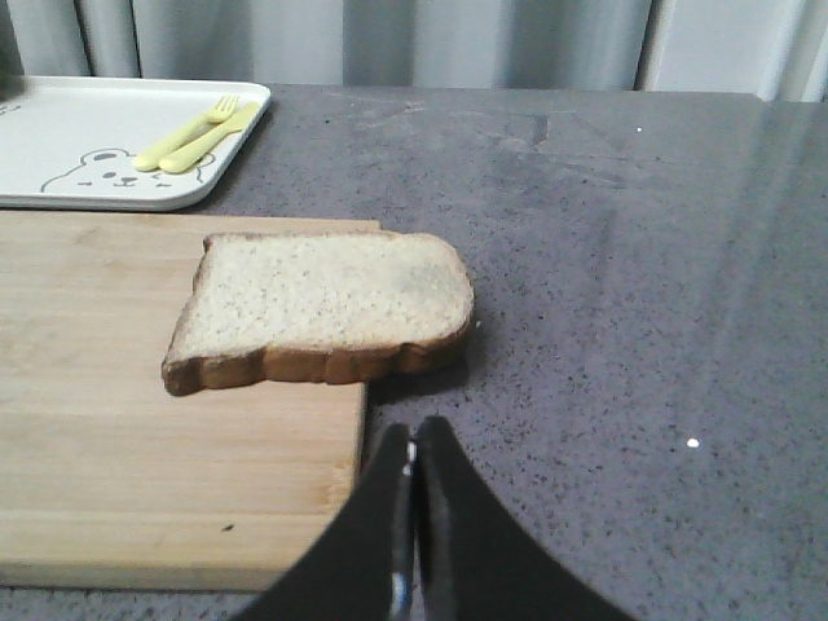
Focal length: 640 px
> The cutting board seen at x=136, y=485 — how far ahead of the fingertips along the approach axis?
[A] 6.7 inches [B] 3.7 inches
B
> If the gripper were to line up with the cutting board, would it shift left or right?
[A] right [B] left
B
